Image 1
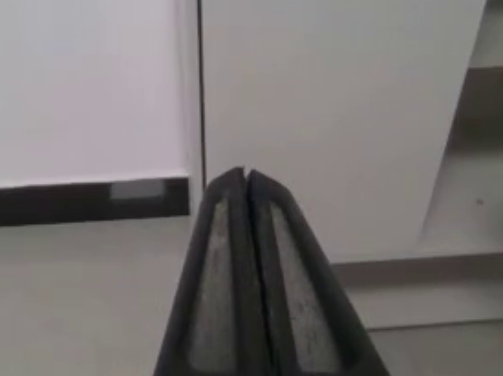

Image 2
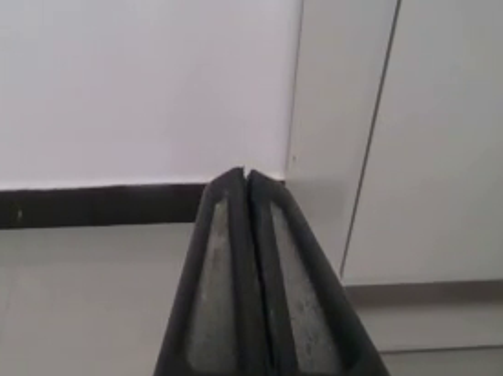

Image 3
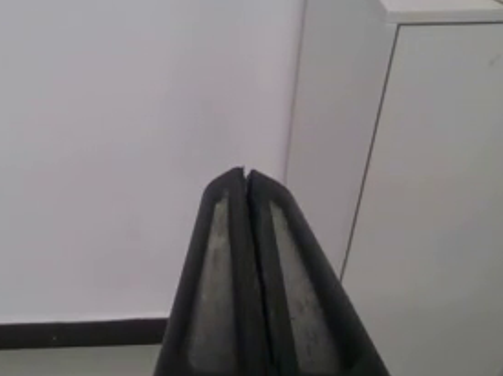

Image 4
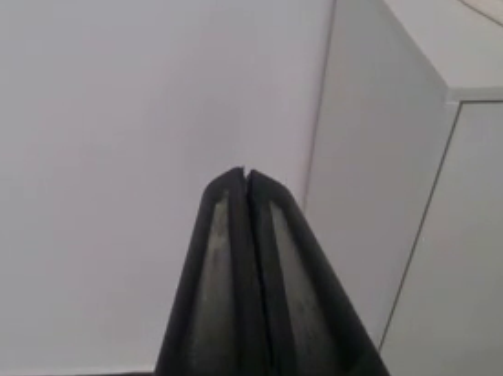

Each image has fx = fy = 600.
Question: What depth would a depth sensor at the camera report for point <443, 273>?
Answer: 43.1 centimetres

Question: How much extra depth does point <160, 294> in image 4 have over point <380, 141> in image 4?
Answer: 31.8 centimetres

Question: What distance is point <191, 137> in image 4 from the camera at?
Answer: 63.6 centimetres

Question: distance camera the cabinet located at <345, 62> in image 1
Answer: 50.1 centimetres

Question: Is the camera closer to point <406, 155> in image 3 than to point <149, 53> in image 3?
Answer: yes

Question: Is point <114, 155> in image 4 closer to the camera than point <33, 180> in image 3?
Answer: yes

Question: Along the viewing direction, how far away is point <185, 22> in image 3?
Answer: 66.9 centimetres

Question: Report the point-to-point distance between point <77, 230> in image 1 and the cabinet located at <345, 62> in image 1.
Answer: 47.3 centimetres

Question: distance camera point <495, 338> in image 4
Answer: 49.9 centimetres

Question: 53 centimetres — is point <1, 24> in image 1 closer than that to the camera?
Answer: no

